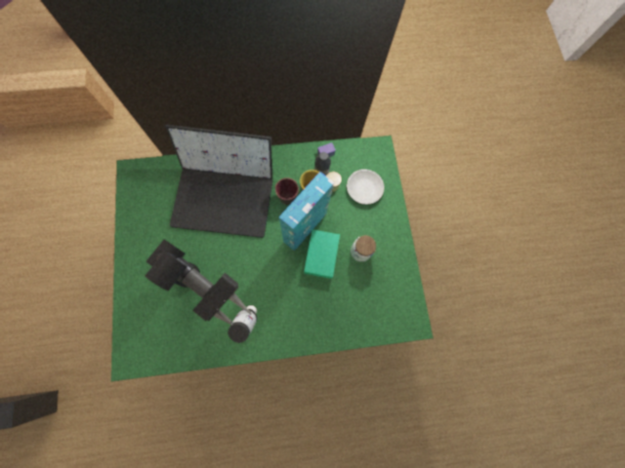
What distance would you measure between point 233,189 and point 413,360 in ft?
4.479

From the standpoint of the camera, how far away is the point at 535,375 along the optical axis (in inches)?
75.45

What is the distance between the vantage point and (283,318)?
1202 millimetres

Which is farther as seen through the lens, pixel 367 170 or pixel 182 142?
pixel 367 170

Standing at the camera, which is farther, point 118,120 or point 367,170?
point 118,120

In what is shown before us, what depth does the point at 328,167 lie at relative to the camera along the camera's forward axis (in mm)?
1247

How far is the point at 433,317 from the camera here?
1.978 m

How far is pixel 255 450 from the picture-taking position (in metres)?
1.764

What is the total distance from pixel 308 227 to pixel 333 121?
2.748 feet

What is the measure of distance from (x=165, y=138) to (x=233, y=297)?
1.195 m

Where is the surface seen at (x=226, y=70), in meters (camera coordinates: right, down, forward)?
(-0.340, -0.643, 1.353)

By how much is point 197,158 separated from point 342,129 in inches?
35.11

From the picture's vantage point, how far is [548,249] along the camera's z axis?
2.115 m

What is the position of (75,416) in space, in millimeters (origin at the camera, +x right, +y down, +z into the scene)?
(-1219, 942, 1771)

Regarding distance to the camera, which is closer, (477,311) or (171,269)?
(171,269)

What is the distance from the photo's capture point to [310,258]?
3.993ft

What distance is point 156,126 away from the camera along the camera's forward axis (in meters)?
1.640
